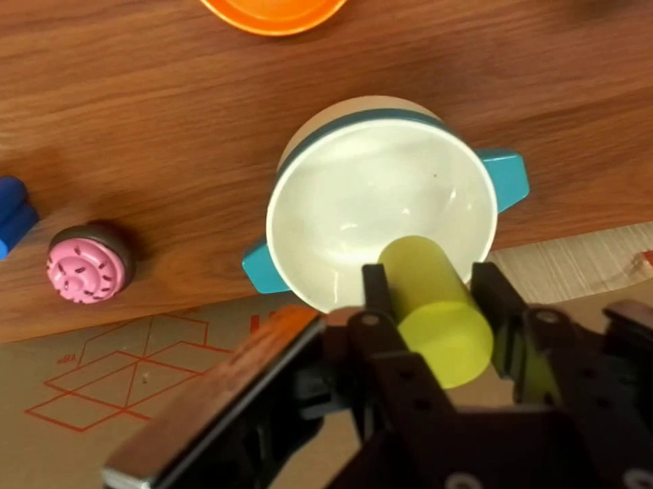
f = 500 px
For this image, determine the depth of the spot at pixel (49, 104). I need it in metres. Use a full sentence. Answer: The distance from the camera to the spot at pixel (49, 104) is 0.291 metres.
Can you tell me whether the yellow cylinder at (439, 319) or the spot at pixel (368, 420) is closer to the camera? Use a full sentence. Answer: The yellow cylinder at (439, 319) and the spot at pixel (368, 420) differ in depth, and the closer of them is the spot at pixel (368, 420).
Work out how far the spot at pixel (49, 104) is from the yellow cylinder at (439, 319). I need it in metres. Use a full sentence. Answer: The straight-line distance between the spot at pixel (49, 104) and the yellow cylinder at (439, 319) is 0.266 metres.
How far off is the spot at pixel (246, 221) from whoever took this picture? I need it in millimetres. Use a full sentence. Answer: The camera is separated from the spot at pixel (246, 221) by 332 millimetres.
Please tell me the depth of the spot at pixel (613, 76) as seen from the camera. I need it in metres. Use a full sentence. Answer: Relative to the camera, the spot at pixel (613, 76) sits at a depth of 0.288 metres.
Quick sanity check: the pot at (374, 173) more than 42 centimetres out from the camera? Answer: no
